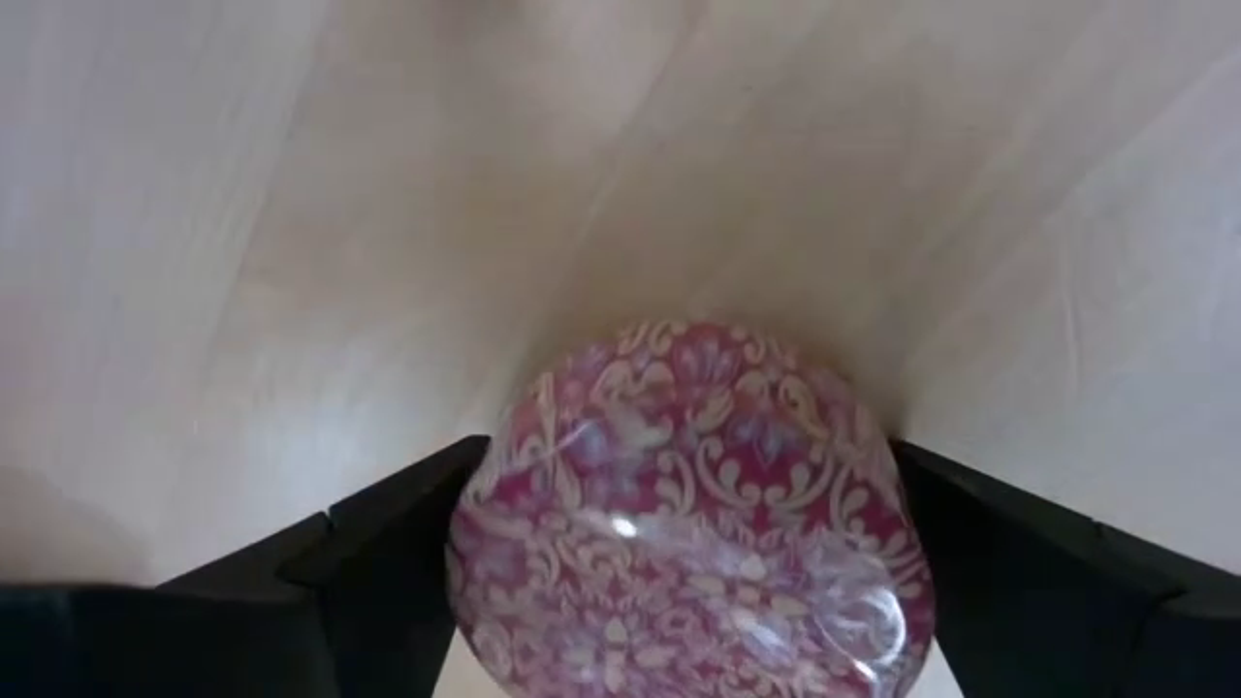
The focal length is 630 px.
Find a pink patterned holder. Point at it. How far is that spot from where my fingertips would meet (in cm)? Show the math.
Where the fingertips would meet: at (684, 466), depth ≈ 11.0 cm
Pink patterned holder: at (687, 561), depth ≈ 7.7 cm
Ahead = object depth - fingertip depth = 7.7 - 11.0 = -3.3 cm
Right of the fingertips ≈ -0.3 cm
Down from the fingertips ≈ 0.6 cm
Straight-line distance = sqrt(ahead^2 + right^2 + down^2) = sqrt((-3.3)^2 + (-0.3)^2 + 0.6^2) = 3.4 cm
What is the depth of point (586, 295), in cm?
9.9
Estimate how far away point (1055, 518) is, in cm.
7.5
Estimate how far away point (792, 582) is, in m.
0.076
